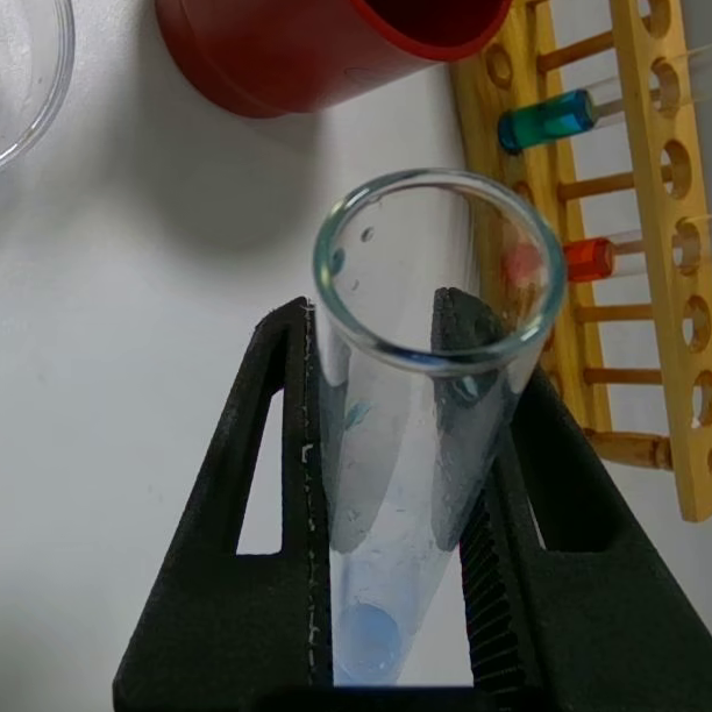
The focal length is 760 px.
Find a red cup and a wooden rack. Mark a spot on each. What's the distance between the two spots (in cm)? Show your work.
Red cup: pixel (310, 11), depth ≈ 19.4 cm
Wooden rack: pixel (506, 78), depth ≈ 33.7 cm
Offset across the image ≈ 9.3 cm
Depth offset = 33.7 − 19.4 = 14.3 cm
Straight-line distance = √(offset across the image² + depth offset²) = √(9.3² + 14.3²) = 17.1 cm
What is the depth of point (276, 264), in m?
0.277
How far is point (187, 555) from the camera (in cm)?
9.0
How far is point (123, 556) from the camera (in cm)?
23.9
